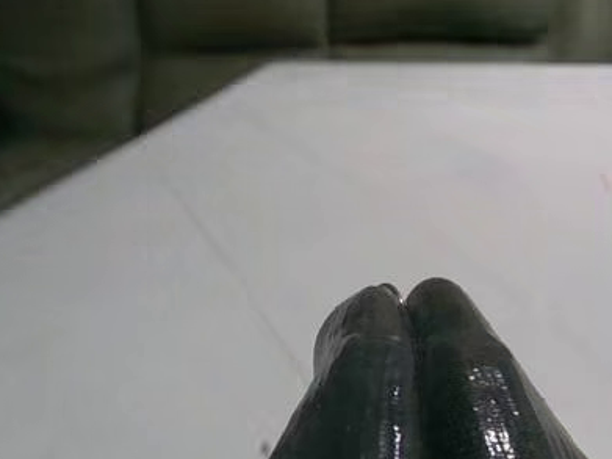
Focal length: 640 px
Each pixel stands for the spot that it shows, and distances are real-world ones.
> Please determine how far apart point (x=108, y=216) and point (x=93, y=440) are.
201 mm
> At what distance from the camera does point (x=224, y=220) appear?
379 mm
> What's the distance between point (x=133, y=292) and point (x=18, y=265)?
76 mm
